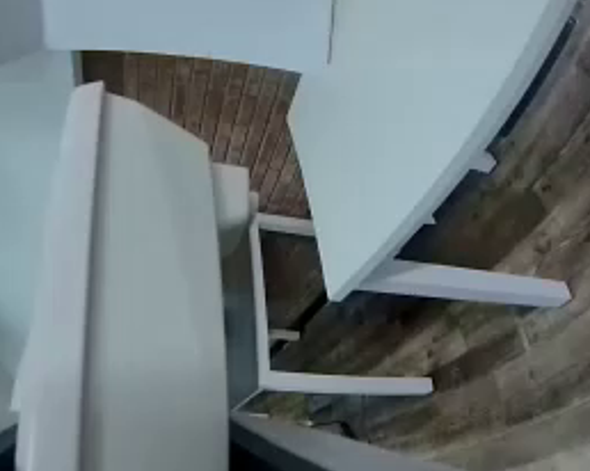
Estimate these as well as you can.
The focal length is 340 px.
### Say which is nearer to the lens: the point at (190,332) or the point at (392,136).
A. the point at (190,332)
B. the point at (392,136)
A.

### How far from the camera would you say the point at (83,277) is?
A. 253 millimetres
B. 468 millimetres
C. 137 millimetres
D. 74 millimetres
D.

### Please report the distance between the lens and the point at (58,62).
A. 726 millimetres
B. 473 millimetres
A.

